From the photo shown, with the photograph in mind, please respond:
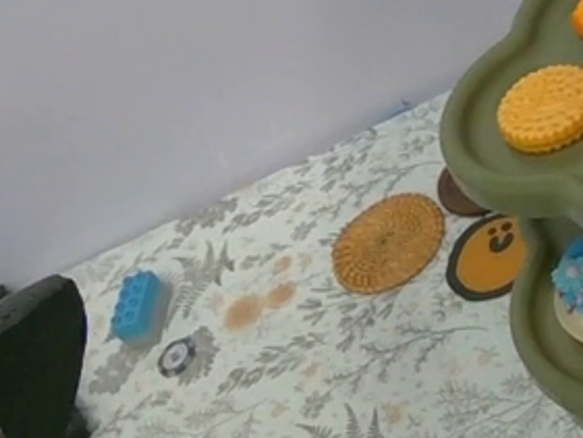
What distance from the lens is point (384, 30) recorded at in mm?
844

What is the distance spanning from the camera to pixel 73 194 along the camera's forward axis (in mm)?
972

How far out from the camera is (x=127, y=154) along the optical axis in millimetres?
939

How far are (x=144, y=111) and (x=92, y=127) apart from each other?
2.25 inches

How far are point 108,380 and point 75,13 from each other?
13.56 inches

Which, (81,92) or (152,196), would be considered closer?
(81,92)

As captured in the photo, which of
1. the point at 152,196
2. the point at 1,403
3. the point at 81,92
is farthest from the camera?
the point at 152,196

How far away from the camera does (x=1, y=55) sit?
0.856 metres

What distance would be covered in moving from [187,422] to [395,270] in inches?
8.54

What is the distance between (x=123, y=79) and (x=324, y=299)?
11.70 inches

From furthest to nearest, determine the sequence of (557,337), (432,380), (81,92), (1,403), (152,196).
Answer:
(152,196) → (81,92) → (432,380) → (557,337) → (1,403)

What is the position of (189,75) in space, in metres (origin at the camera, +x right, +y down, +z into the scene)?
(-0.098, -0.140, 0.877)

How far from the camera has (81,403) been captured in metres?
0.866

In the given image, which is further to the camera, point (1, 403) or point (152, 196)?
point (152, 196)

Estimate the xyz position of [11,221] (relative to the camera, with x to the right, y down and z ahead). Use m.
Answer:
(-0.304, 0.001, 0.998)

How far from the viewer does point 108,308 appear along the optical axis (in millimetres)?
950

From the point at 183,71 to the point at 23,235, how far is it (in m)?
0.286

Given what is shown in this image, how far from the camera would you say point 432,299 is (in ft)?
2.336

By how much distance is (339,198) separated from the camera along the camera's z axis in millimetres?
860

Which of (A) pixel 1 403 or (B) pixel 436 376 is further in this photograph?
(B) pixel 436 376

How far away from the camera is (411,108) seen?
35.10 inches

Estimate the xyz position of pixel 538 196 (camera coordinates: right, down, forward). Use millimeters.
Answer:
(102, -10, 367)

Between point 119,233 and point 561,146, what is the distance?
0.705 meters
